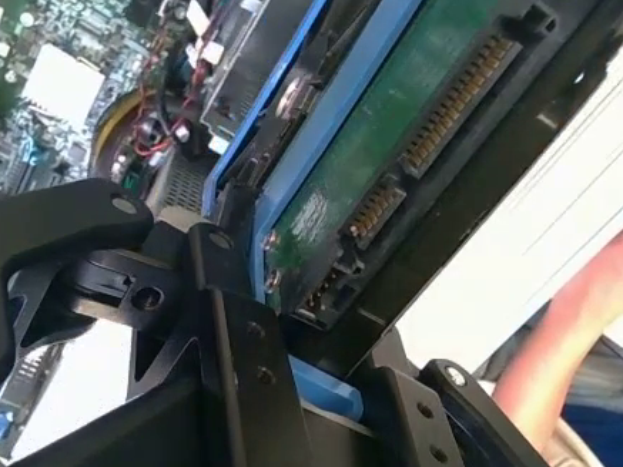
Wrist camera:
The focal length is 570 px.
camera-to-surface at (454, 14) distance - 10.0 cm
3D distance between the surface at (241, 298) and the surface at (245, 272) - 1.4 cm
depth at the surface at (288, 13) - 28.3 cm
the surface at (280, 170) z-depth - 13.5 cm
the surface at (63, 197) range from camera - 9.8 cm
